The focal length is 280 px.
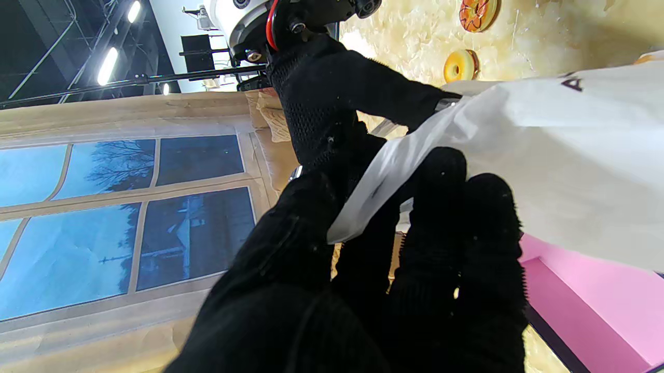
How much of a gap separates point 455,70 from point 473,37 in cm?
4.5

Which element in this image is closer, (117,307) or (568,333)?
(568,333)

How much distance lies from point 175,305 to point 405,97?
1.626 feet

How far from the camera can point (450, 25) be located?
0.39 meters

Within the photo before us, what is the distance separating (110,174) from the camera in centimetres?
72.5

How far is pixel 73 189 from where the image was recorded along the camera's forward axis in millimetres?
666

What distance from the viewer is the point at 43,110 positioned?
87.8cm

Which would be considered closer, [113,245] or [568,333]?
[568,333]

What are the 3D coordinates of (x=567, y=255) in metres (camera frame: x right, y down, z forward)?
(0.249, 0.067, 0.293)

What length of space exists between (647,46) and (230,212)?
65.2cm

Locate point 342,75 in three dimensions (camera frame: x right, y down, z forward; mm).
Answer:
(7, -66, 160)

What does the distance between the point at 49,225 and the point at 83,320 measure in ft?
0.83

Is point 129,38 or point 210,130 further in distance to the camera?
point 129,38

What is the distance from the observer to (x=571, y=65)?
26.2 centimetres

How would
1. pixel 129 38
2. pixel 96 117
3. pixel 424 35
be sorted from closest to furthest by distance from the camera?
pixel 424 35, pixel 96 117, pixel 129 38

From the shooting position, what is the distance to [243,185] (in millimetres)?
715

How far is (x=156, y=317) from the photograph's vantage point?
451mm

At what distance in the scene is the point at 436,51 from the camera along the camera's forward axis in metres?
0.43

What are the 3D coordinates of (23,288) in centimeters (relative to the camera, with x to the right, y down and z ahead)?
(-51.2, 16.3, 46.3)

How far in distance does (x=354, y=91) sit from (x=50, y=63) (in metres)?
5.32

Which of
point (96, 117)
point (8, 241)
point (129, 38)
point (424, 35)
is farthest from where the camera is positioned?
point (129, 38)

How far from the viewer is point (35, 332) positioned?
41.9 cm
